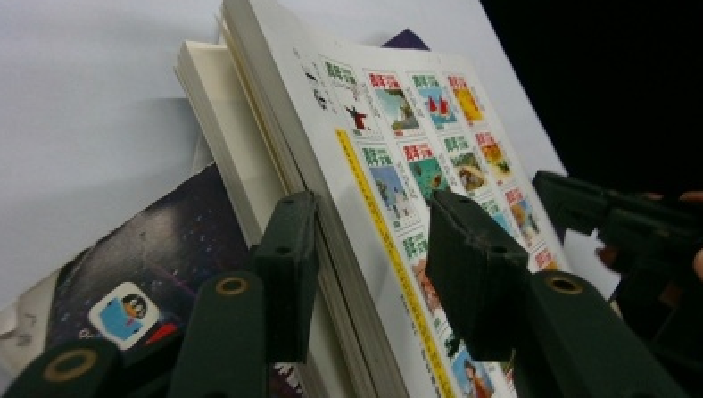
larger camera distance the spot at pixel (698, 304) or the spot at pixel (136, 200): The spot at pixel (698, 304)
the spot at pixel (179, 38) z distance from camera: 165 mm
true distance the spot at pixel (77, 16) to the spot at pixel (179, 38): 37 mm
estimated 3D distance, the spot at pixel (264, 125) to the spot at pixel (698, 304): 263 mm
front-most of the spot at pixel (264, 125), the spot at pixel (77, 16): The spot at pixel (264, 125)
